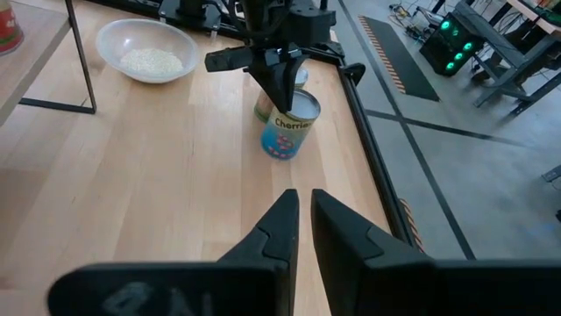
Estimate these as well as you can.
In camera coordinates, the blue-labelled can at (x=291, y=129) has a depth of 0.43 m.
The distance between the lens and pixel (x=450, y=159) is 2.23 m.
When pixel (x=432, y=132) and pixel (x=386, y=29) are compared by camera distance, the farther is pixel (x=386, y=29).
From where the picture was taken, pixel (x=465, y=49) is about 3.24 m away.
Measured from the camera, pixel (x=531, y=239) is 1.92 m away.
In the real scene, pixel (x=386, y=29) and the blue-labelled can at (x=291, y=129) are separated by 3.89 m, point to point.
Depth-wise, pixel (x=366, y=104) exceeds pixel (x=150, y=226) by 2.01 m.
